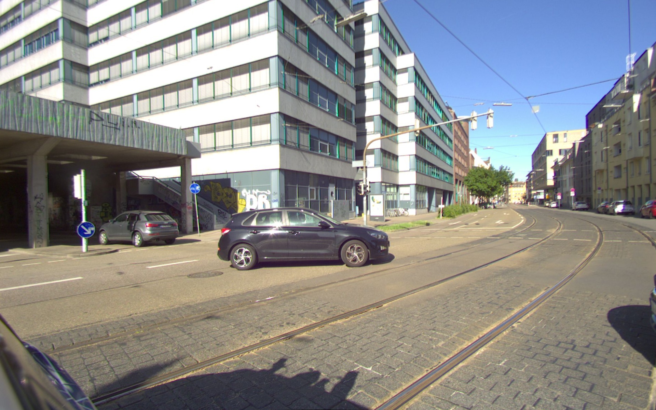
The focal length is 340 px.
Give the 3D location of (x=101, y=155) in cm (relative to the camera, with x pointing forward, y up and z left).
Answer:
(1913, 261, 1240)

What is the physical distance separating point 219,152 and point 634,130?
43.4 metres

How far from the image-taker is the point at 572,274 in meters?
6.95

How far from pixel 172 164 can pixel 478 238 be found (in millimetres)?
18905

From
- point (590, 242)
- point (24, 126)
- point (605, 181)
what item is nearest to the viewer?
point (590, 242)

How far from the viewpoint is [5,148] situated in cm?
1606

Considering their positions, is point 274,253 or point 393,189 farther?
point 393,189

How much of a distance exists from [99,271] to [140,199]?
65.4 feet

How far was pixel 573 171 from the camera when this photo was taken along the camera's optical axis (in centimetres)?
7296

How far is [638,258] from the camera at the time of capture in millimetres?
8524

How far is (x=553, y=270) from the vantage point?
7.19 m

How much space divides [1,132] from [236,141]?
13.4m

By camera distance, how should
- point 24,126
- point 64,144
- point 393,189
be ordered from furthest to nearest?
1. point 393,189
2. point 64,144
3. point 24,126

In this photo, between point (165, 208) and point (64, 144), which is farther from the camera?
point (165, 208)

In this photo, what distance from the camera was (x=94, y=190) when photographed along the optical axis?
30.6 metres

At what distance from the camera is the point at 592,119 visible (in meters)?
65.2

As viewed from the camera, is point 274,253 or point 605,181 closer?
point 274,253

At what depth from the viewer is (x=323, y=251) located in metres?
7.92

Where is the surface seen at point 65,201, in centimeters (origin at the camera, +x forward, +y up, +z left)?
(2909, 20, 2197)

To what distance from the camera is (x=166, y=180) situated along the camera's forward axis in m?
28.3

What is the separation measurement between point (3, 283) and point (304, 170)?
19728mm

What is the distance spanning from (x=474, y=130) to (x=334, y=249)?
1276 cm

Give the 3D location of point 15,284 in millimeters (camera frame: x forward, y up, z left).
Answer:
(7469, -1716, 6736)
